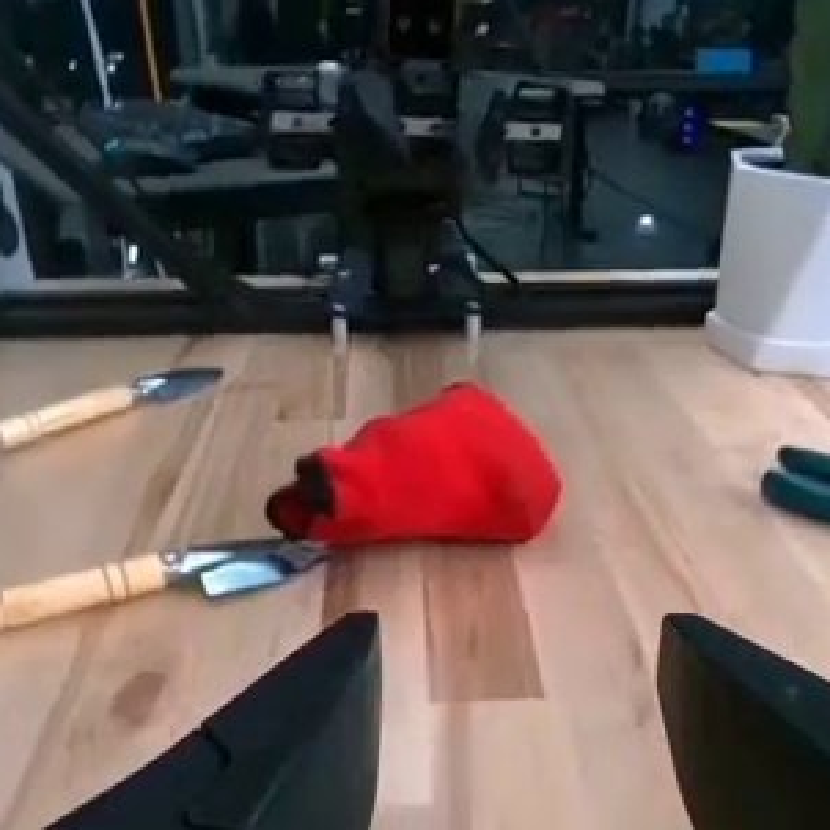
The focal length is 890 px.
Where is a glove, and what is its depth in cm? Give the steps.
Location: (443, 474)
Endpoints: (297, 466), (550, 462)
Size in the image = sqrt((550 - 297)^2 + (466 - 462)^2) = 253 px
Actual size: about 12.1 cm
Depth = focal length * actual size / size in the image = 890 * 12.1 / 253 = 42.6 cm
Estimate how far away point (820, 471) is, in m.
0.471
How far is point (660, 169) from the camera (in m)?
3.805
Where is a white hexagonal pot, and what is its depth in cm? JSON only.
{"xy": [814, 232], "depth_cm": 58.3}
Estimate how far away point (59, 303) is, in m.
0.741
